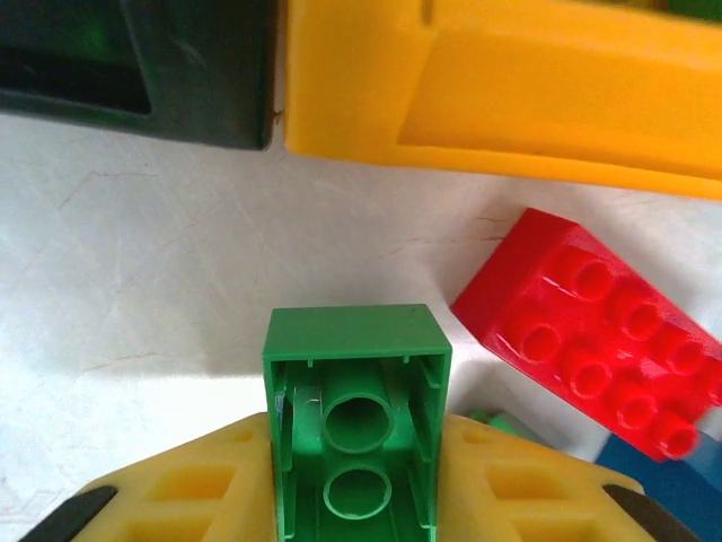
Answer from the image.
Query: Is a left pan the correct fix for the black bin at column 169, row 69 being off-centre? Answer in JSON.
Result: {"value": "yes"}
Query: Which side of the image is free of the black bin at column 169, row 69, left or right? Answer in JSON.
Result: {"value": "right"}
